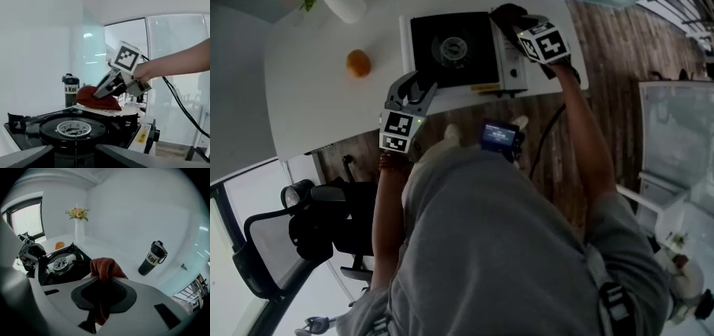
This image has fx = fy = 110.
Query: camera to the burner seen at (74, 128) longer than camera to point (120, 67)? Reply YES or NO.
Result: NO
Query: camera to point (142, 8) longer than camera to point (6, 32)? Reply YES or NO.
Result: YES
Query: camera to point (11, 164) longer than camera to point (0, 64)? Reply YES or NO.
Result: NO
Query: camera to point (160, 65) longer than camera to point (61, 44)? Reply YES or NO.
Result: NO
Query: Between the burner seen at (74, 128) and point (6, 32), what's the distance? In meters, please.
Result: 1.084
